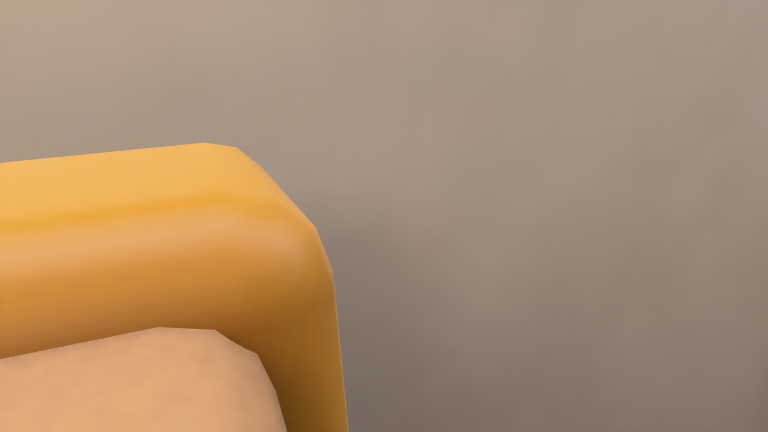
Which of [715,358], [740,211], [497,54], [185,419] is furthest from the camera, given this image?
[715,358]

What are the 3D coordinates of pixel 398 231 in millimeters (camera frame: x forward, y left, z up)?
(476, -14, -14)

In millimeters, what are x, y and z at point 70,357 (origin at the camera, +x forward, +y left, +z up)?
(87, 53, -24)

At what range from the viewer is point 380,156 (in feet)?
1.49

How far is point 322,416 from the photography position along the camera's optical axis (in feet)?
0.39

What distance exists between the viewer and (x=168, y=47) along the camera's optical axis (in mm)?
376

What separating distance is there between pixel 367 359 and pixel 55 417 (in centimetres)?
44.1

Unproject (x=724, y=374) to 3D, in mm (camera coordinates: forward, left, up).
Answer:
(698, -465, -216)

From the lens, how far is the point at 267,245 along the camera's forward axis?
10.6 cm

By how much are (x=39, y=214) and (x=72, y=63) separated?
12.29 inches

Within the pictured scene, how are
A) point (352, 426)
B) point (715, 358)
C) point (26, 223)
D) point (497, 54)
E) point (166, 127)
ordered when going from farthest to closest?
point (715, 358) > point (352, 426) > point (497, 54) > point (166, 127) > point (26, 223)

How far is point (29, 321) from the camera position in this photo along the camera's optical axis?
8.9cm

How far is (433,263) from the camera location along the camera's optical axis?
0.50m

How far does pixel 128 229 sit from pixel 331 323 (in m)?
0.05

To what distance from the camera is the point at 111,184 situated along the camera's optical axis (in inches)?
5.19

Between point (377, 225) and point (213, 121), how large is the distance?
166 millimetres

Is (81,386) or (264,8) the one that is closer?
(81,386)

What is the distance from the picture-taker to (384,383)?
1.671 feet

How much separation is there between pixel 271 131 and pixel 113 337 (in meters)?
0.34

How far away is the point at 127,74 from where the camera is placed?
371 millimetres

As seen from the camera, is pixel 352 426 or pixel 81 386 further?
pixel 352 426

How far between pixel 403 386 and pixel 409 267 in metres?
0.13

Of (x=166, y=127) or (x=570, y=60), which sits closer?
(x=166, y=127)
